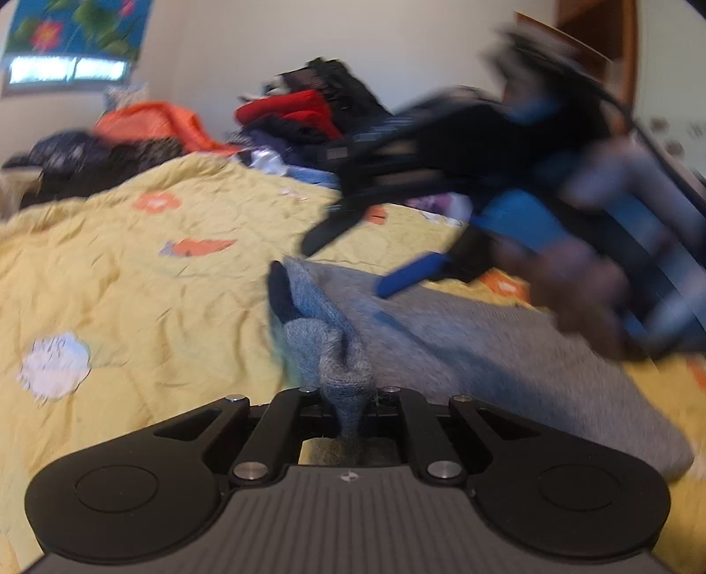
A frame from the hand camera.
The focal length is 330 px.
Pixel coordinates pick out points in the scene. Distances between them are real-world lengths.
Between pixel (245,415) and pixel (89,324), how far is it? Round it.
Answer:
0.21 m.
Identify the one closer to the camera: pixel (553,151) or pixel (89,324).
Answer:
Pixel (553,151).
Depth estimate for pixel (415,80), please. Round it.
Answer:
2.01 m.
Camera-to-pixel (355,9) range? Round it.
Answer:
1.78 m.
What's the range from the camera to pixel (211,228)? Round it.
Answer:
0.42 m.
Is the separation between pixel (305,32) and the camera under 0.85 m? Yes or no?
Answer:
No.
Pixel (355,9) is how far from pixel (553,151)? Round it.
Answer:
2.65 m.
